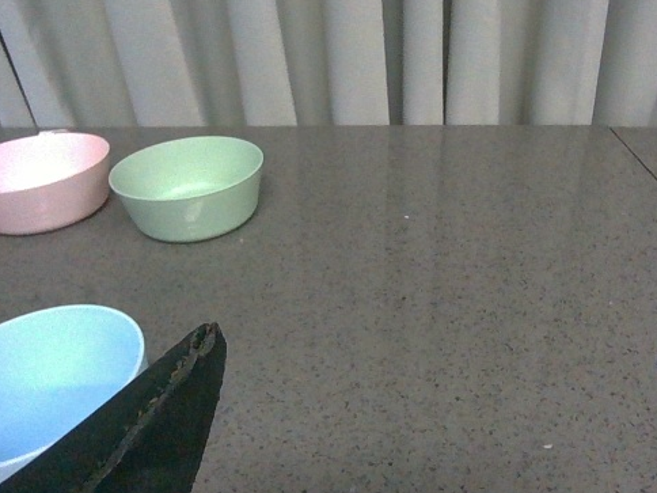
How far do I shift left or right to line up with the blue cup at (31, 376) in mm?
161 mm left
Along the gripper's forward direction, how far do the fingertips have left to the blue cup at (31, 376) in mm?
about 90 mm
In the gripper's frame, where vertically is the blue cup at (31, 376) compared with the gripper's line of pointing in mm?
109 mm down
